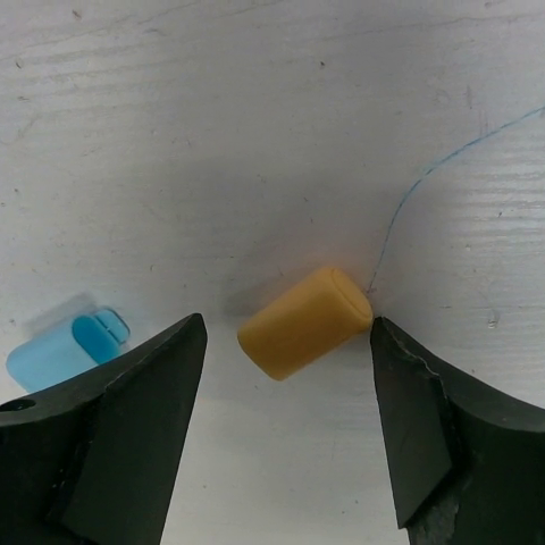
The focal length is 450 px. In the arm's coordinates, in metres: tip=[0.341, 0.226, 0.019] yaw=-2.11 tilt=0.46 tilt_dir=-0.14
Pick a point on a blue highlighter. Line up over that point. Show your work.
Blue highlighter: pixel (85, 341)
Spot straight below the gripper: (288, 328)
Error right in the image ≈ -0.071 m
Error up in the image ≈ -0.008 m
Image right, in the arm's axes = (cos(yaw), sin(yaw)) = (cos(-2.11), sin(-2.11)) = (-0.513, -0.858)
Image up, in the arm's axes = (-sin(yaw), cos(yaw)) = (0.858, -0.513)
Move = error right * image right + error up * image up = -0.071 * (-0.513, -0.858) + (-0.008) * (0.858, -0.513) = (0.030, 0.065) m
Target = tip + move = (0.341, 0.226) + (0.030, 0.065) = (0.371, 0.291) m
Distance to move = sqrt(0.030^2 + 0.065^2) = 0.072 m
Lined up before the move (within 0.02 m)? 0.072 >= 0.02, so no
